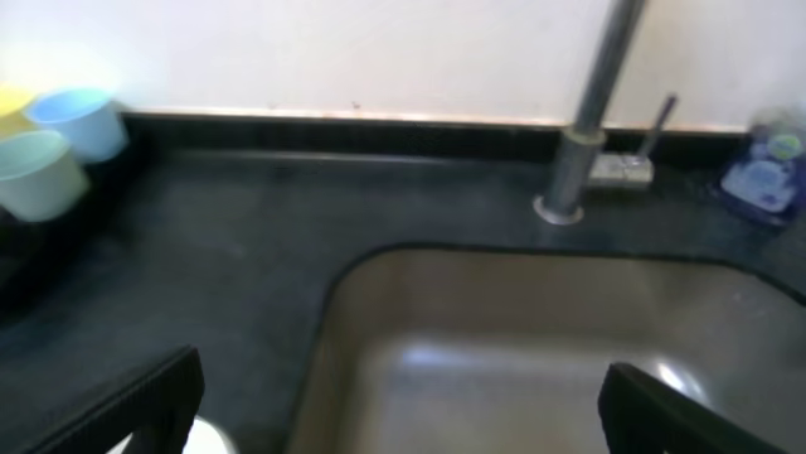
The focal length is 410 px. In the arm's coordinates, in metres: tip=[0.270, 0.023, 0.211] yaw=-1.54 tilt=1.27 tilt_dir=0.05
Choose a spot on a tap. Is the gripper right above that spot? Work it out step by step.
Tap: at (592, 114)
Spot straight below the gripper: below the picture
Gap right in the picture ≈ 0.152 m
Gap up in the picture ≈ 0.277 m
Picture right, in the arm's axes = (cos(yaw), sin(yaw)) = (cos(-1.54), sin(-1.54)) = (0.031, -1.000)
Picture up, in the arm's axes = (-sin(yaw), cos(yaw)) = (1.000, 0.031)
Move = gap right · picture right + gap up · picture up = 0.152 · (0.031, -1.000) + 0.277 · (1.000, 0.031) = (0.282, -0.143) m
New position = tip + move = (0.270, 0.023) + (0.282, -0.143) = (0.552, -0.120) m
Length of the move = √(0.282² + (-0.143)²) = 0.316 m
Lined up (within 0.02 m)? 0.316 ≥ 0.02, so no
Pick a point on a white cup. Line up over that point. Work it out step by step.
White cup: at (207, 436)
Spot straight below the gripper: below the picture
Gap right in the picture ≈ -0.141 m
Gap up in the picture ≈ 0.047 m
Picture right, in the arm's axes = (cos(yaw), sin(yaw)) = (cos(-1.54), sin(-1.54)) = (0.031, -1.000)
Picture up, in the arm's axes = (-sin(yaw), cos(yaw)) = (1.000, 0.031)
Move = gap right · picture right + gap up · picture up = -0.141 · (0.031, -1.000) + 0.047 · (1.000, 0.031) = (0.043, 0.142) m
New position = tip + move = (0.270, 0.023) + (0.043, 0.142) = (0.313, 0.165) m
Length of the move = √(0.043² + 0.142²) = 0.148 m
Lined up before moving (within 0.02 m)? 0.148 ≥ 0.02, so no
